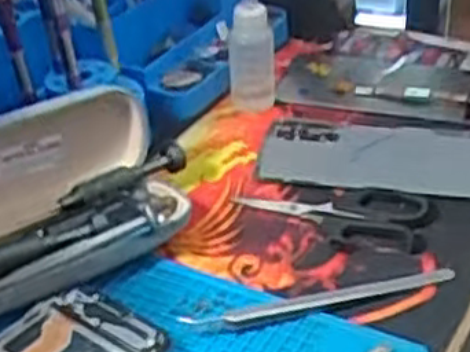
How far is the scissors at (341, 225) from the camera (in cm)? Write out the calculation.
Opposite edges: (236, 204), (424, 240)
Real span across the line of sight ≈ 11.1 cm
Span in pixels = √((424 − 236)² + (240 − 204)²) = 191 px
Focal length ≈ 920 px
Distance from the camera = focal length × real span ÷ span in pixels = 920 × 11.1 ÷ 191 = 53.5 cm
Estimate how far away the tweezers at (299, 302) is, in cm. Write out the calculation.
Opposite edges: (184, 324), (455, 274)
Real span across the line of sight ≈ 14.2 cm
Span in pixels = √((455 − 184)² + (324 − 274)²) = 276 px
Distance from the camera = focal length × real span ÷ span in pixels = 920 × 14.2 ÷ 276 = 47.3 cm
